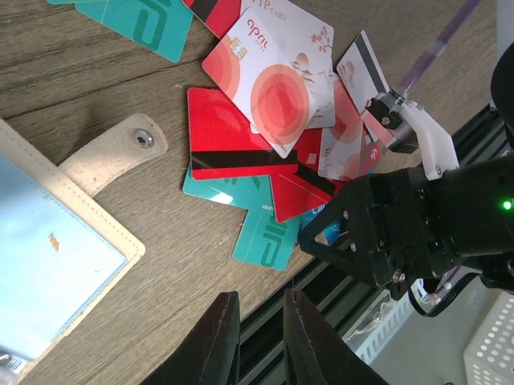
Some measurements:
Question: If we keep only the pixel columns to the left of the teal card at pixel [157, 24]'s center, is the white VIP card at pixel [249, 66]'s center kept?
Options: no | yes
Answer: no

Question: If a person has spotted the teal card at pixel [157, 24], is looking leftward in the picture the right advice for finding the white VIP card at pixel [249, 66]?
Options: yes | no
Answer: no

